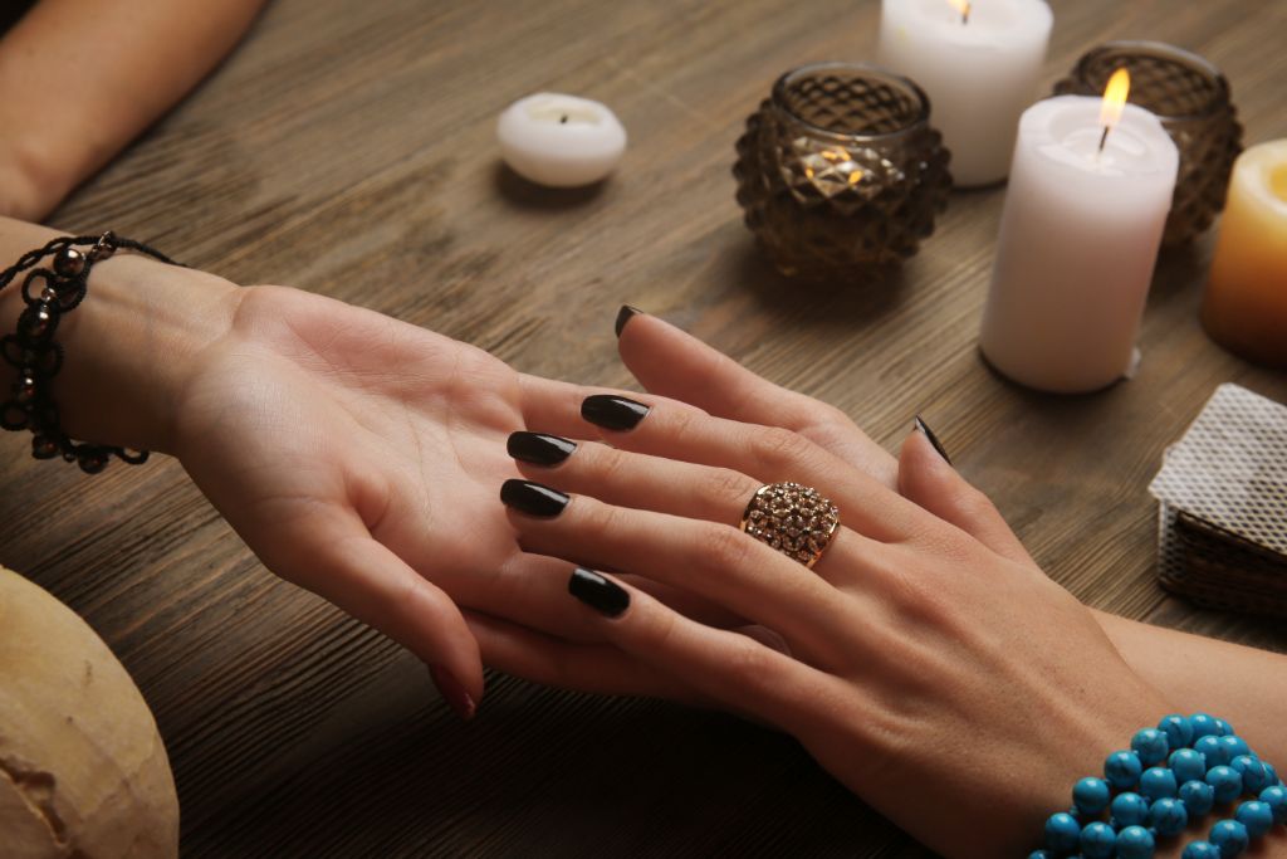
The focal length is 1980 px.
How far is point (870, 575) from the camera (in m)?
0.474
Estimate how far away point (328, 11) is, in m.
0.725
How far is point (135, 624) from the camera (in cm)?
50.5
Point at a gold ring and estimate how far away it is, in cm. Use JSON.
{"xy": [792, 521], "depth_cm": 48.0}
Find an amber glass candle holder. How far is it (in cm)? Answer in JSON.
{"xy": [842, 171], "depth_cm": 59.3}
